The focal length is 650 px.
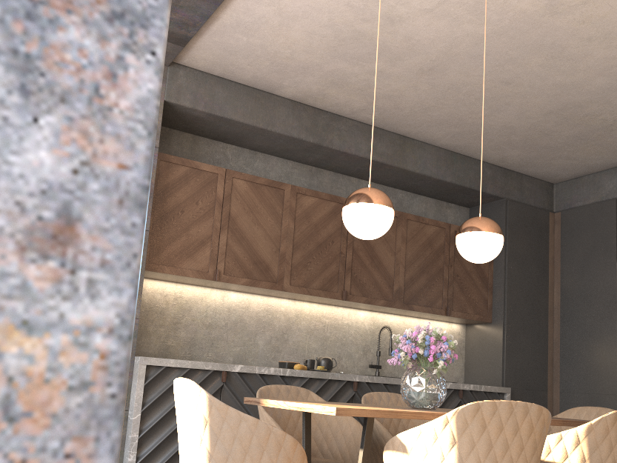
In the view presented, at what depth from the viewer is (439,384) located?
9.55 ft

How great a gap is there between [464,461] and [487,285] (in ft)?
14.2

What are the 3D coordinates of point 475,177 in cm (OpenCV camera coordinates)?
(156, -50, 616)

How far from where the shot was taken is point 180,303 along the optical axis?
5.00 metres

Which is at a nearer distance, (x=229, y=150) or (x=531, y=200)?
(x=229, y=150)

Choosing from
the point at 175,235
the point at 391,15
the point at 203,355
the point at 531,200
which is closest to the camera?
the point at 391,15

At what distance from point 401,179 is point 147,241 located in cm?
254

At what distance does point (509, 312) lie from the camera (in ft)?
19.9

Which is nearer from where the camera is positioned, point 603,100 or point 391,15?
point 391,15

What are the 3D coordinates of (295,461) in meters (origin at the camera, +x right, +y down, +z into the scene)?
(-0.05, 0.83, 2.29)

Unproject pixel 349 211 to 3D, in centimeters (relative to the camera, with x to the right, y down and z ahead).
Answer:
(18, -9, 293)

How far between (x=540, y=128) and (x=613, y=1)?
5.87 ft

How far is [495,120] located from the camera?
535 cm

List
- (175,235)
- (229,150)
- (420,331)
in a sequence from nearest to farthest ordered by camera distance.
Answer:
(420,331) < (175,235) < (229,150)

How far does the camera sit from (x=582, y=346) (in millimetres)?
6032

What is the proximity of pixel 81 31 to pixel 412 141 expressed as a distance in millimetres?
5781

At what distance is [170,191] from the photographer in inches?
187

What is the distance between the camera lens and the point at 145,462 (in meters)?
4.11

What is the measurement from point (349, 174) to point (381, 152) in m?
0.46

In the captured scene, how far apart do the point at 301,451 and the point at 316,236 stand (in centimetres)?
311

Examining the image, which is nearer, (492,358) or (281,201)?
(281,201)

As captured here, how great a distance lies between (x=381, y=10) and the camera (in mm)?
3972

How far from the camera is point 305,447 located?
2.84 metres
